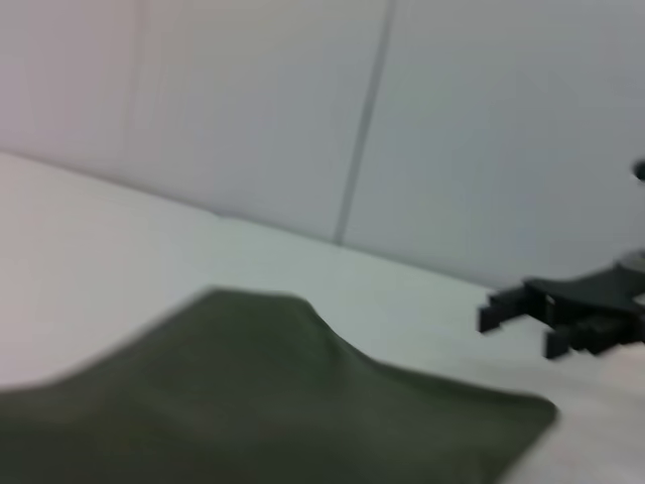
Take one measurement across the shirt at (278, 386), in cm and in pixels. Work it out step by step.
Actual size ≈ 31.8 cm
Edges: (34, 386), (479, 386)
Apparent size = 479 − 34 = 445 px
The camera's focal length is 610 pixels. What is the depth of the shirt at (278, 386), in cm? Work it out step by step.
Distance from the camera = focal length × actual size ÷ apparent size = 610 × 31.8 ÷ 445 = 43.6 cm
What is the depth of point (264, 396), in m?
0.41
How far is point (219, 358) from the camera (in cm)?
45.2
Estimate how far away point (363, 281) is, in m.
0.72
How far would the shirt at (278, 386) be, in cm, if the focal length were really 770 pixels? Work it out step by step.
Distance from the camera = focal length × actual size ÷ apparent size = 770 × 31.8 ÷ 445 = 55.0 cm
